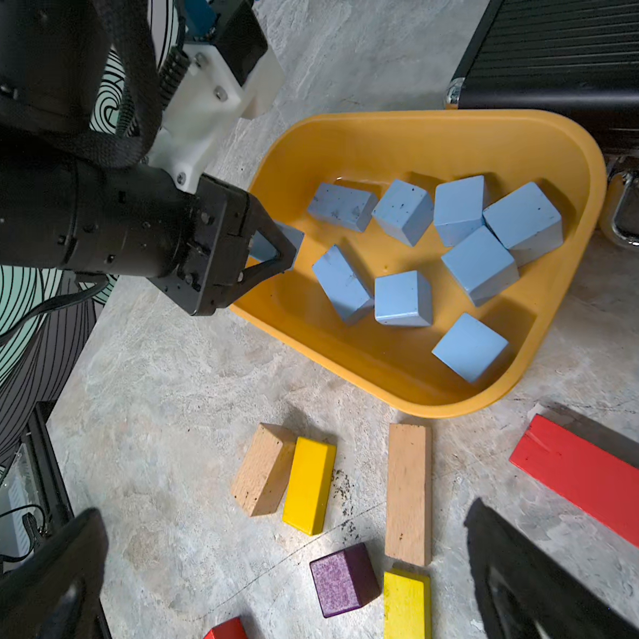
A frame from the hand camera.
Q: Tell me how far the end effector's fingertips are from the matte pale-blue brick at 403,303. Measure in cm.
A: around 17.9 cm
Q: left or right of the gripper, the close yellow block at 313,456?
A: right
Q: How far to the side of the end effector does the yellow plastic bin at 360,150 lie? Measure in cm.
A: right: 6.6 cm
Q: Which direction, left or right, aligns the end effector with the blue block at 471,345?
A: right
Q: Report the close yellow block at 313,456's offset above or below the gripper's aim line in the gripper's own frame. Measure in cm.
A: down: 11.7 cm
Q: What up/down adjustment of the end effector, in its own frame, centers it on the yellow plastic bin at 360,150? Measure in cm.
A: up: 7.1 cm
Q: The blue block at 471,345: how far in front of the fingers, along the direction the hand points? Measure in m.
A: around 0.120 m
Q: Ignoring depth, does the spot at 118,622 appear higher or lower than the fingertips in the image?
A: lower
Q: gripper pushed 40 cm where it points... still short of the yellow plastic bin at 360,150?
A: no
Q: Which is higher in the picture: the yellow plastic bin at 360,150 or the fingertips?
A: the yellow plastic bin at 360,150
